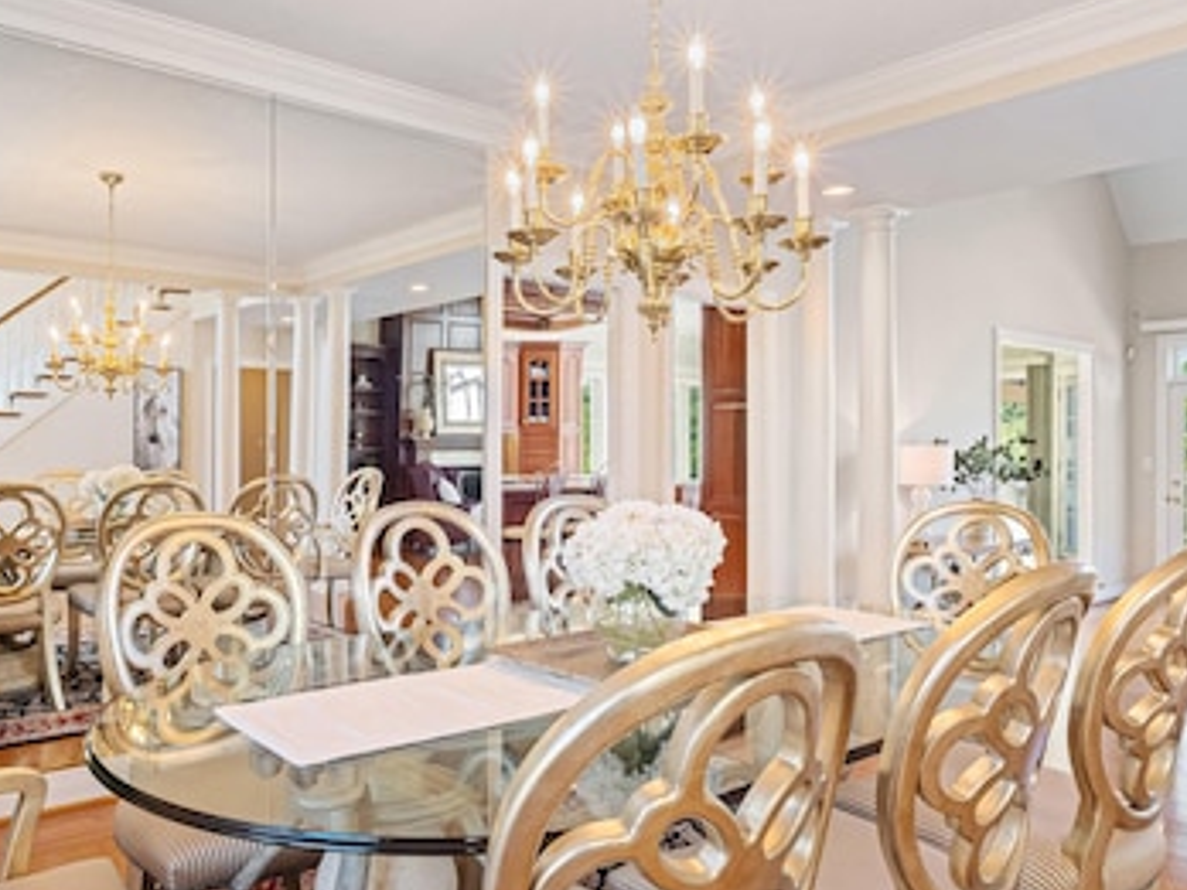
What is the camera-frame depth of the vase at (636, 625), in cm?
199.1
